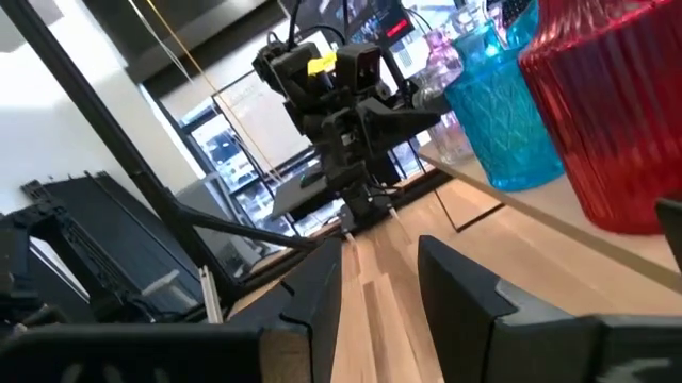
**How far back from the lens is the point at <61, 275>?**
roughly 6.8 feet

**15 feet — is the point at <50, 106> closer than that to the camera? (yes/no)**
yes

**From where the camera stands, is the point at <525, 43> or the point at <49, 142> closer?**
the point at <525, 43>

